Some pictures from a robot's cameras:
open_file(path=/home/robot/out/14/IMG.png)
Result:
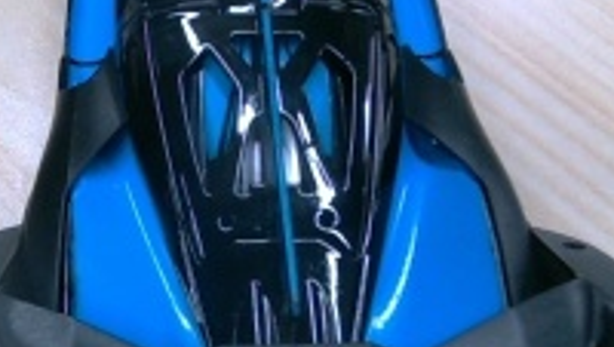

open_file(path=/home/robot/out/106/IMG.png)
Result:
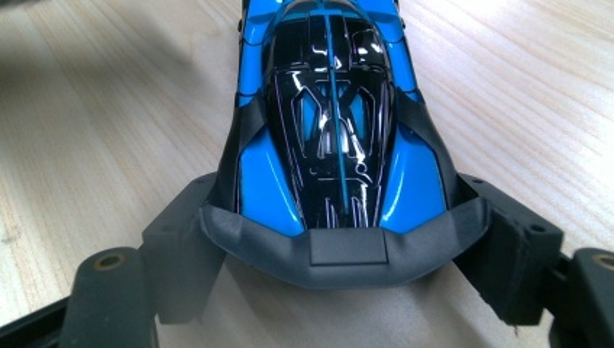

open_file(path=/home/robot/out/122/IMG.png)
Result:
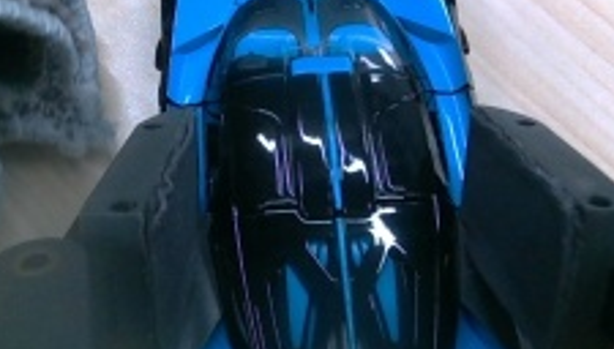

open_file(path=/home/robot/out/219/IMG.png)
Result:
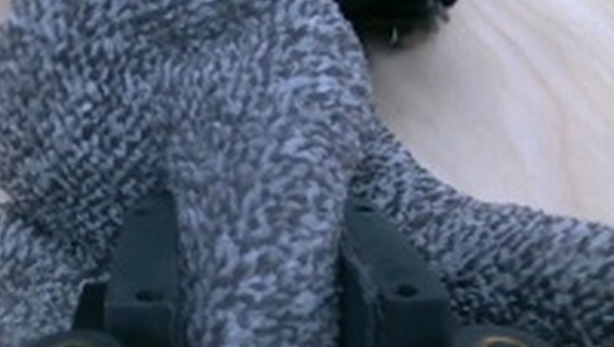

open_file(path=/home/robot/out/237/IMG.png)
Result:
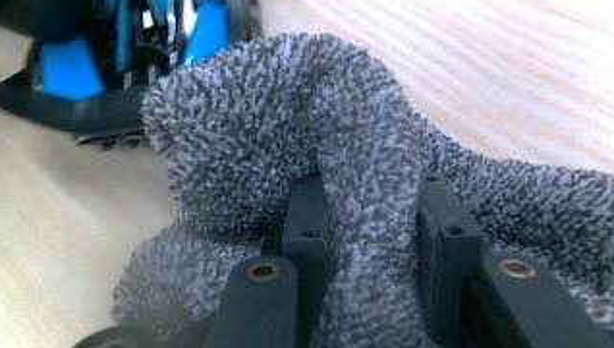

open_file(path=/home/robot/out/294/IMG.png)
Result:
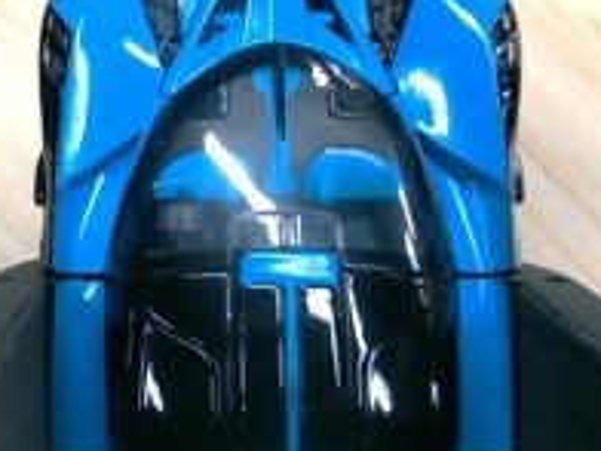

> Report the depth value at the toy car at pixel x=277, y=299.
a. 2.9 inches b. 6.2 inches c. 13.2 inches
a.
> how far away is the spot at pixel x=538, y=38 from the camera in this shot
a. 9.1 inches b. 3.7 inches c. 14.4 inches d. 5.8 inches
a.
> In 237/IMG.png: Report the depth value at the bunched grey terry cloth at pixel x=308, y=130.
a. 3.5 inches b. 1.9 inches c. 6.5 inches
a.
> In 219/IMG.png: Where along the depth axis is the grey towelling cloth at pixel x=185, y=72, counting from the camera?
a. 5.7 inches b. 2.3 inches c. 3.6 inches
c.
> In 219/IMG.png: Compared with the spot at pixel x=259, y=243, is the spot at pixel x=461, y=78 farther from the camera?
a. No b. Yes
b.
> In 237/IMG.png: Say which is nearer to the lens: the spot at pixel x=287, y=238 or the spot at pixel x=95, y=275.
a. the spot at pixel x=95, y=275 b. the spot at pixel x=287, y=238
b.
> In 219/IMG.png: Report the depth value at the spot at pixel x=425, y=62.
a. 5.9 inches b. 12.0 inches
a.
